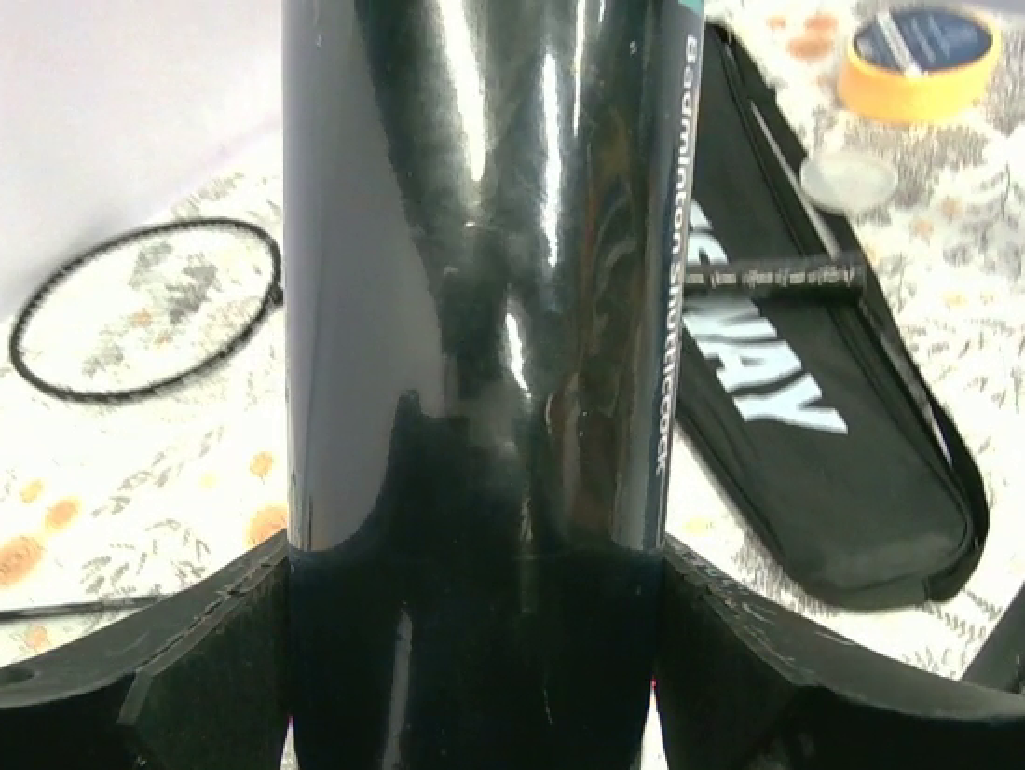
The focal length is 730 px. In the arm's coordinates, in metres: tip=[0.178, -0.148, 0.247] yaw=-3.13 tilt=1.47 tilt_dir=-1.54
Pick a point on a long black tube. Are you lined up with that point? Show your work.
Long black tube: pixel (491, 150)
Going straight down, the gripper lands at: (474, 548)
Gap right in the image ≈ 0.017 m
Gap up in the image ≈ 0.013 m
Image right, in the arm's axes = (cos(yaw), sin(yaw)) = (cos(-3.13), sin(-3.13)) = (-1.000, -0.012)
Image up, in the arm's axes = (-sin(yaw), cos(yaw)) = (0.012, -1.000)
Move = gap right × image right + gap up × image up = 0.017 × (-1.000, -0.012) + 0.013 × (0.012, -1.000) = (-0.017, -0.013) m
Goal = tip + move = (0.178, -0.148) + (-0.017, -0.013) = (0.161, -0.161) m
Distance to move = √((-0.017)² + (-0.013)²) = 0.021 m
Lined up (within 0.02 m)? 0.021 ≥ 0.02, so no
